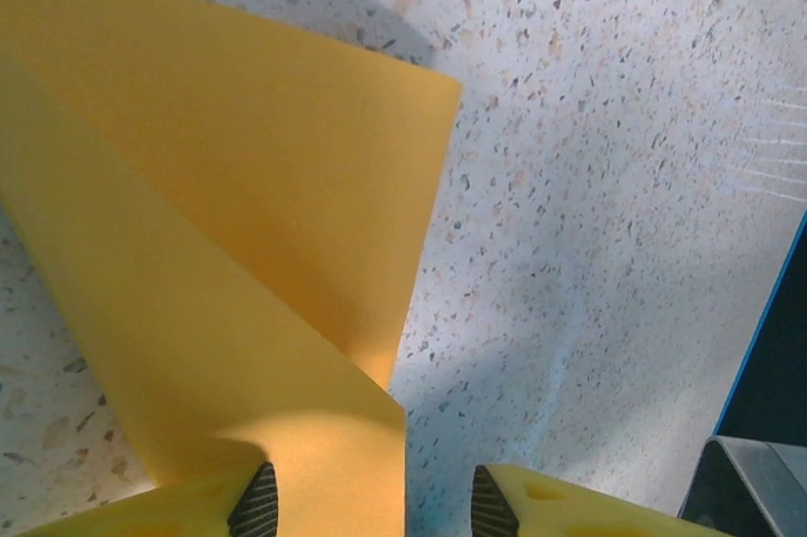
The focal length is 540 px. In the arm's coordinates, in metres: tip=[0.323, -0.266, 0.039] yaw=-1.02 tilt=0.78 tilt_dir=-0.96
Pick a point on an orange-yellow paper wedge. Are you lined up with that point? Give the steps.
Orange-yellow paper wedge: pixel (215, 175)
Spot straight below the gripper: (354, 475)
Error right in the image ≈ -0.009 m
Error up in the image ≈ 0.052 m
Image right, in the arm's axes = (cos(yaw), sin(yaw)) = (cos(-1.02), sin(-1.02)) = (0.523, -0.852)
Image up, in the arm's axes = (-sin(yaw), cos(yaw)) = (0.852, 0.523)
Move = error right × image right + error up × image up = -0.009 × (0.523, -0.852) + 0.052 × (0.852, 0.523) = (0.040, 0.035) m
New position = tip + move = (0.323, -0.266) + (0.040, 0.035) = (0.363, -0.231) m
Distance to move = √(0.040² + 0.035²) = 0.053 m
Lined up (within 0.02 m)? 0.053 ≥ 0.02, so no
